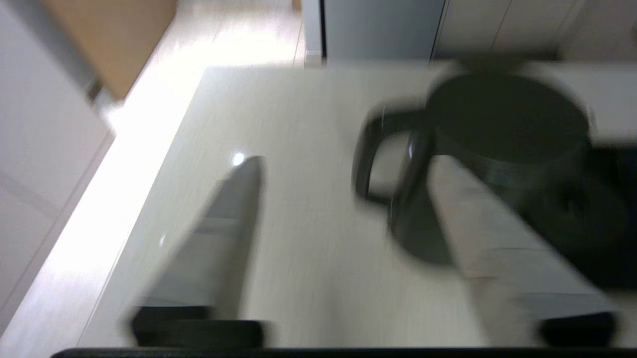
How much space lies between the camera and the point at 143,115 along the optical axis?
6.661 feet

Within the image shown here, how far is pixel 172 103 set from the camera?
81.62 inches

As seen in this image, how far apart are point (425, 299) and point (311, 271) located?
0.151 m

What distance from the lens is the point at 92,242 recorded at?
62.28 inches

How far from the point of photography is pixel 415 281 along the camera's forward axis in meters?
0.423

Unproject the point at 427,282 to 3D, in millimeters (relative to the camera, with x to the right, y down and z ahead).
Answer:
(142, 130, 422)

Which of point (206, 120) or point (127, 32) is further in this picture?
point (127, 32)

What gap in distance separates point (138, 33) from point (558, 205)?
2.632 m

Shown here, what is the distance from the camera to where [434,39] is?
1792mm

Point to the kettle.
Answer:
(503, 124)

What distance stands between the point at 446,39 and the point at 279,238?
1871mm

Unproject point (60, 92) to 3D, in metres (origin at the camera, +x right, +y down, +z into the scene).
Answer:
(-1.234, -0.434, 1.524)

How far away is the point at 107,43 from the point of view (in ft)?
6.339

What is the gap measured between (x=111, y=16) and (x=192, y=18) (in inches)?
29.36

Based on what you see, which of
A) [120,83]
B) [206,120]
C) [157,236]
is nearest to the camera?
[157,236]

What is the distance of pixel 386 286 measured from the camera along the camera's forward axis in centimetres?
42.1

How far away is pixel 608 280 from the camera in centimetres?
40.0

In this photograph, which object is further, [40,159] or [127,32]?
[127,32]
